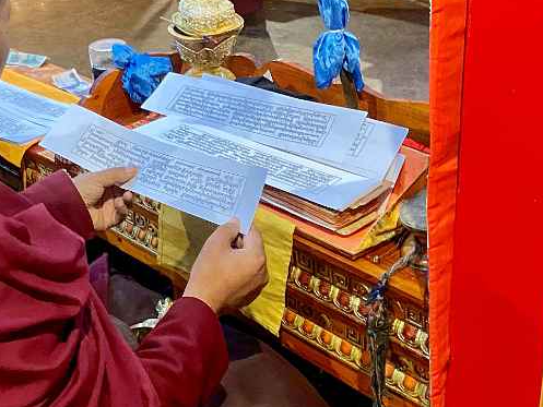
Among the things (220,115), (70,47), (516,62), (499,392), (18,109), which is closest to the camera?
(516,62)

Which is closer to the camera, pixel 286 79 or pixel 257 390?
pixel 257 390

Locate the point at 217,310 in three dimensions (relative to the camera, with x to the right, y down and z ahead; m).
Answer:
(-0.07, 0.15, 1.14)

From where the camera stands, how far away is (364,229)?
1.26 metres

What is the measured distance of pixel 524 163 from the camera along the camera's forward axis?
94cm

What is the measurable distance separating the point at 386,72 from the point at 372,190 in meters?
2.50

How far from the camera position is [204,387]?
1.06 metres

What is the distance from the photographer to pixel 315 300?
1.29 metres

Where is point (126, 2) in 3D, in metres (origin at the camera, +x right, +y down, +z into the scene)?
(-0.88, -1.22, 4.90)

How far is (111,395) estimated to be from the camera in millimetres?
899

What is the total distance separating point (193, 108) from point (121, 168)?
25 cm

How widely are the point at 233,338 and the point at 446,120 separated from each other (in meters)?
0.59

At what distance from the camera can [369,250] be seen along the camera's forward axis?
1228mm

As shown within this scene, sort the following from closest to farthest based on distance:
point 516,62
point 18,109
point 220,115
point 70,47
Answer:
1. point 516,62
2. point 220,115
3. point 18,109
4. point 70,47

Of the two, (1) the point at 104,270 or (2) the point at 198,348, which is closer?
(2) the point at 198,348

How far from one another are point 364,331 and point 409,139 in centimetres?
46

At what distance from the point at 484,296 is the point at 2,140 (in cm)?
111

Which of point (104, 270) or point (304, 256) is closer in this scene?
point (304, 256)

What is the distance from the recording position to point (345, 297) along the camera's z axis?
124cm

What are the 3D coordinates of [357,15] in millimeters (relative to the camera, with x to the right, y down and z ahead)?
(463, -1013, 4426)

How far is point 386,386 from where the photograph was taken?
1257 mm

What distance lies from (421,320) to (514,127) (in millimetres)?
349

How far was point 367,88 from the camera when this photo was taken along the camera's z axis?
1652mm
